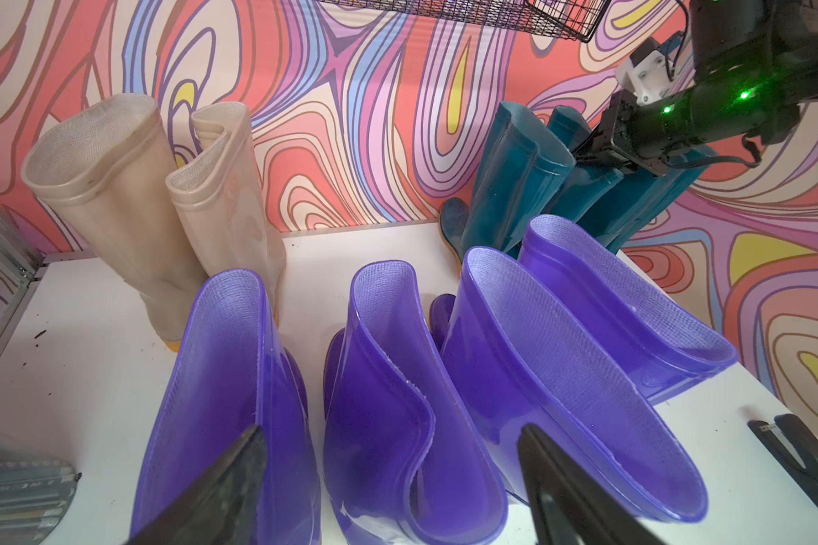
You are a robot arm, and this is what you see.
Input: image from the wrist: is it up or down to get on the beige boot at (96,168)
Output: up
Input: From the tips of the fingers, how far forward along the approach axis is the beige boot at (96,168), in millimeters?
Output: 184 millimeters
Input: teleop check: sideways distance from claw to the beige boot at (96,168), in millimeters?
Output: 230 millimeters left
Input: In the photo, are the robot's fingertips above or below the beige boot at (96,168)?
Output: below
